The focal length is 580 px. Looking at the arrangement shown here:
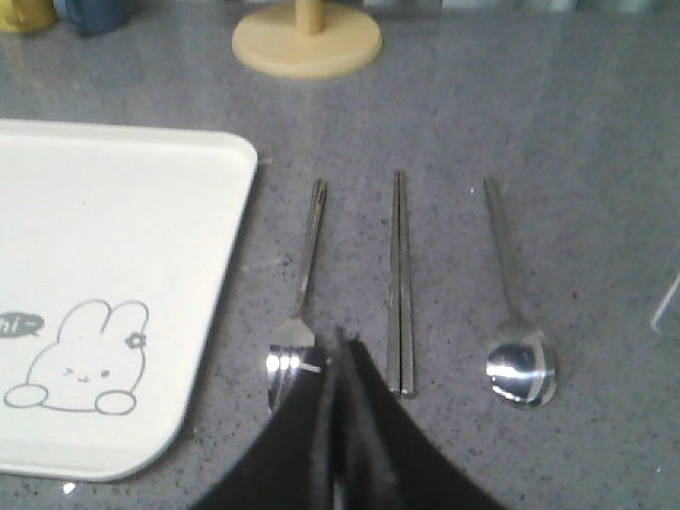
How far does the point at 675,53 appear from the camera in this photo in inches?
22.25

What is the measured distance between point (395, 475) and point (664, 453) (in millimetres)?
271

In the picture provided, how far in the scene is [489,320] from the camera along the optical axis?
1.109 feet

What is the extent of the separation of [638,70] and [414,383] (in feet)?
1.34

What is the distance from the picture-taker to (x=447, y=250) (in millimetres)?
375

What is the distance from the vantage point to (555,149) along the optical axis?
17.78 inches

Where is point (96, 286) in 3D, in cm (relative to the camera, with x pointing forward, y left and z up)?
(34.8, 14.7, -1.9)

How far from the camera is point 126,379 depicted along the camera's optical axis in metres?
0.31

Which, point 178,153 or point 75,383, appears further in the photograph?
point 178,153

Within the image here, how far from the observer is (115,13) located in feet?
1.93

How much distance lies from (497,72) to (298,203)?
0.26 metres

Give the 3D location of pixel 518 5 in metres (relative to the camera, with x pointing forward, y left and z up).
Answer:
(0.634, -0.197, 0.275)

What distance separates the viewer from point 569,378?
0.32 m

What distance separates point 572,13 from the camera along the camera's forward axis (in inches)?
24.59

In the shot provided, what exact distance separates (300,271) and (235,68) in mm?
265

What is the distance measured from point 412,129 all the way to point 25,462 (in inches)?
13.63

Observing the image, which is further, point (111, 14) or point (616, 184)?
point (111, 14)

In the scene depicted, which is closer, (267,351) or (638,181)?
(267,351)

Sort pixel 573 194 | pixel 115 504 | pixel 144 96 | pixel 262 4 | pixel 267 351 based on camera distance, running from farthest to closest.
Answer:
pixel 262 4 → pixel 144 96 → pixel 573 194 → pixel 267 351 → pixel 115 504

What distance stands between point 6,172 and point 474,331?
347mm

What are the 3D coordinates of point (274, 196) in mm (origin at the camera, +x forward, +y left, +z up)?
(408, 46, 42)

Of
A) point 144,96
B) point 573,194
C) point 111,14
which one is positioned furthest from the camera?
point 111,14

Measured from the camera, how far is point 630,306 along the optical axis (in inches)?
13.70
